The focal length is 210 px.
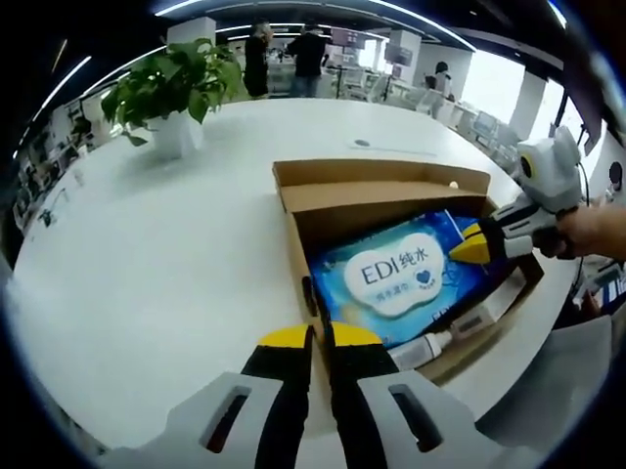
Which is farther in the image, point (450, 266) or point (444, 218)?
point (444, 218)

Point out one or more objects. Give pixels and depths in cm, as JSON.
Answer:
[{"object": "table", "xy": [146, 264], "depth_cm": 20.9}]

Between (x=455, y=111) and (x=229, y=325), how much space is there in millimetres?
4974

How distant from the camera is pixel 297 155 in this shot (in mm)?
418

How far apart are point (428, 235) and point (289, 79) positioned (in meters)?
2.945

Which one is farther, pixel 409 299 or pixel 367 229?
pixel 367 229

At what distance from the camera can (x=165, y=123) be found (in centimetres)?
31.7

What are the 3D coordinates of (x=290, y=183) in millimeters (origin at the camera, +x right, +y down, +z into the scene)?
(-47, -76, 306)

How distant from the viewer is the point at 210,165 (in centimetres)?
37.8

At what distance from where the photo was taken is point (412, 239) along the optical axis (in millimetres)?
208

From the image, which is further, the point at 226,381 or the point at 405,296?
the point at 405,296

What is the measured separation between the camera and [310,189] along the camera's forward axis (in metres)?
0.290

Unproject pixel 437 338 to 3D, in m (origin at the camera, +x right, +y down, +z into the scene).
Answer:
(0.114, 0.103, 0.158)

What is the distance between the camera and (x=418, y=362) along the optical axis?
142 millimetres

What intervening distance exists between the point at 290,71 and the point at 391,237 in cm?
296.4

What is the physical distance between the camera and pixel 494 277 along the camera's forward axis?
17.0 cm

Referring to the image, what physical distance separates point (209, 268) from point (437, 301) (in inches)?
10.03

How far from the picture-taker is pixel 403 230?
0.216 metres
